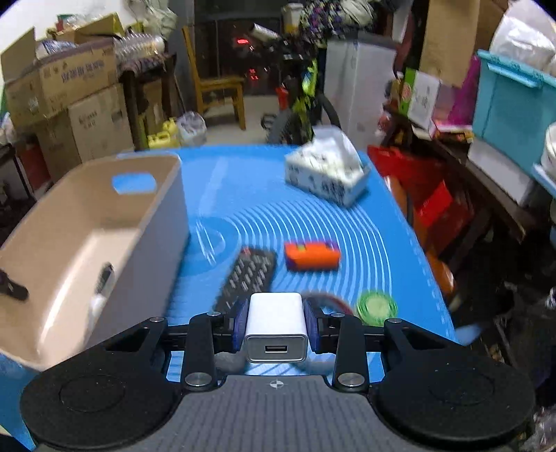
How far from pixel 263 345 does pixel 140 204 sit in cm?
34.0

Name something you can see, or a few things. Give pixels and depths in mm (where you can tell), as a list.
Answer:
- tissue pack (327,170): 413 mm
- bicycle (306,97): 919 mm
- black remote (248,278): 293 mm
- bin (87,222): 343 mm
- white USB charger (276,321)
- orange toy block (311,255): 318 mm

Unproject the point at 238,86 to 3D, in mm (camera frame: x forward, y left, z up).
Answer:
(1712, 301, 1210)

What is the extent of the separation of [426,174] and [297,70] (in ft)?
2.154

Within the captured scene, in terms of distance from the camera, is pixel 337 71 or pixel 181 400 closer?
pixel 181 400

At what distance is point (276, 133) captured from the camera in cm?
66.5

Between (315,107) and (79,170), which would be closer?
(79,170)

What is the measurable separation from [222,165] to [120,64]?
38.05 inches

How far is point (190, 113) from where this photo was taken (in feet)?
5.467

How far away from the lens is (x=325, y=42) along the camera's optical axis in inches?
54.25

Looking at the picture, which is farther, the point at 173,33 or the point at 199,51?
the point at 199,51

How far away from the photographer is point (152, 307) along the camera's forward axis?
0.231 m

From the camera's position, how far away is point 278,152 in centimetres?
57.8

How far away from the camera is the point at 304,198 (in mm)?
445

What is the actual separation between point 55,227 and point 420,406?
16.62 inches

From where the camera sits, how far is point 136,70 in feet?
2.868

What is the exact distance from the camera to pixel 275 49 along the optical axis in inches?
39.73

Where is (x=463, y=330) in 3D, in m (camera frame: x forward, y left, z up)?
(0.674, -0.618, -0.286)
